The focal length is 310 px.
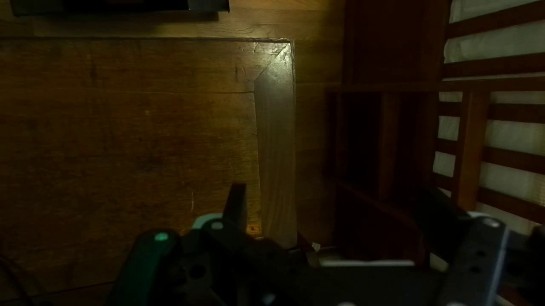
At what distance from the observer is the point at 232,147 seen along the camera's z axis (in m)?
0.464

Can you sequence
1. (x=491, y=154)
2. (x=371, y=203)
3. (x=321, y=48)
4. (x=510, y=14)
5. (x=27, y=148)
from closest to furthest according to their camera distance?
(x=27, y=148)
(x=510, y=14)
(x=491, y=154)
(x=371, y=203)
(x=321, y=48)

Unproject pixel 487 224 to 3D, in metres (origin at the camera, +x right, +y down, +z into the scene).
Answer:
(0.071, 0.023, 0.104)

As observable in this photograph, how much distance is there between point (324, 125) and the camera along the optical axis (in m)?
1.316

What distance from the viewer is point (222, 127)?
0.454m

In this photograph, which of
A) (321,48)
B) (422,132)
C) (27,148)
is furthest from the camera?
(321,48)

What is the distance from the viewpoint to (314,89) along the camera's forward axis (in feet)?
4.182

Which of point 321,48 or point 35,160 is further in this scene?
point 321,48

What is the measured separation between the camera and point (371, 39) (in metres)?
1.067

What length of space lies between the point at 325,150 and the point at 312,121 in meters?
0.141

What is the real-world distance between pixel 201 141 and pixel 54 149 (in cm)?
18.2

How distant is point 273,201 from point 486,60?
1.816 ft

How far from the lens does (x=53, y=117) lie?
0.390m

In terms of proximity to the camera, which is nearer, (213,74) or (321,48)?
(213,74)

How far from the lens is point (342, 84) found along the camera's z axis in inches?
50.23

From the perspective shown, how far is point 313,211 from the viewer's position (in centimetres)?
138.7

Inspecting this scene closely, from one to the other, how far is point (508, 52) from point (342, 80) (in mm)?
700

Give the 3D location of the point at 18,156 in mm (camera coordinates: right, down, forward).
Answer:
(-317, 2, 388)

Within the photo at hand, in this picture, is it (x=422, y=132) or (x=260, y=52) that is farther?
(x=422, y=132)

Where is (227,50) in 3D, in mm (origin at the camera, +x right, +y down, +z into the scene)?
(-65, -144, 431)

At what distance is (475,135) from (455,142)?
0.225 feet

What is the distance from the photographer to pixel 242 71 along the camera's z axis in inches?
17.45

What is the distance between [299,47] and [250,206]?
90.0 cm
